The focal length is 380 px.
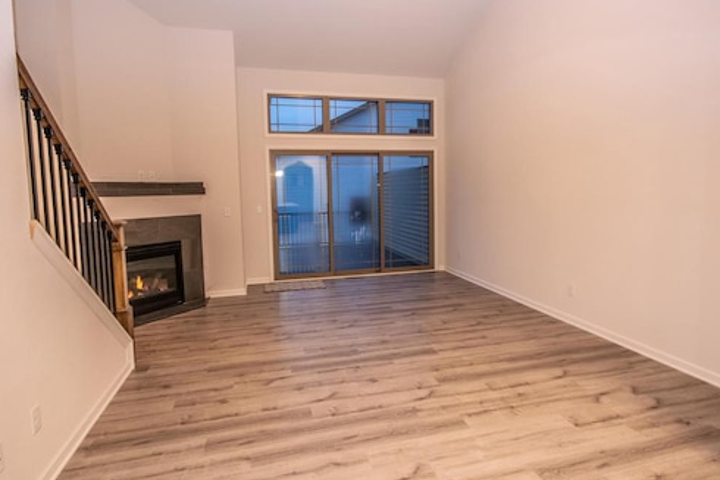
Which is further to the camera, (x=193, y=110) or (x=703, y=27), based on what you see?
(x=193, y=110)

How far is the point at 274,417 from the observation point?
2.35 metres

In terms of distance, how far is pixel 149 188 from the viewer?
4213 millimetres

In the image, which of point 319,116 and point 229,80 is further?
point 319,116

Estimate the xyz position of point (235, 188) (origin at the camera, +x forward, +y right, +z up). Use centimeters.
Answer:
(510, -167, 71)

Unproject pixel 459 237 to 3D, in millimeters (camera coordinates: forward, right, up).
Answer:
(5928, 1591, 59)

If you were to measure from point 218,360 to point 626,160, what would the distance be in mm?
3780

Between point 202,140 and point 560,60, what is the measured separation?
14.1 feet

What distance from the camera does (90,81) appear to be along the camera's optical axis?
14.0 feet

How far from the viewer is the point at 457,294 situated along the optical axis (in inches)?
195

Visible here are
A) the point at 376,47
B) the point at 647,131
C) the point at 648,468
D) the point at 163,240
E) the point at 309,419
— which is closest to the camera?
the point at 648,468

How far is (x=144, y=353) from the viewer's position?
339 centimetres

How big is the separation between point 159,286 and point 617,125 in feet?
16.5

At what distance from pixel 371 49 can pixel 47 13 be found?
3.61m

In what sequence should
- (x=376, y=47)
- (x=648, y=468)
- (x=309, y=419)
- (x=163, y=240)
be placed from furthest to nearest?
1. (x=376, y=47)
2. (x=163, y=240)
3. (x=309, y=419)
4. (x=648, y=468)

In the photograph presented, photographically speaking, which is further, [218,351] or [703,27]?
[218,351]

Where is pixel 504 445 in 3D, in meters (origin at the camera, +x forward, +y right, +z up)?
(2.01, 0.77, -1.09)

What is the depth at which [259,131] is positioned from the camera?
5.56m

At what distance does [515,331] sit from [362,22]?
416 centimetres

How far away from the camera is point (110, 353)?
271 centimetres

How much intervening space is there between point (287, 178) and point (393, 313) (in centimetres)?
281

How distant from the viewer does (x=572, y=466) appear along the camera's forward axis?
184 cm

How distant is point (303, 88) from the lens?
5.63 metres
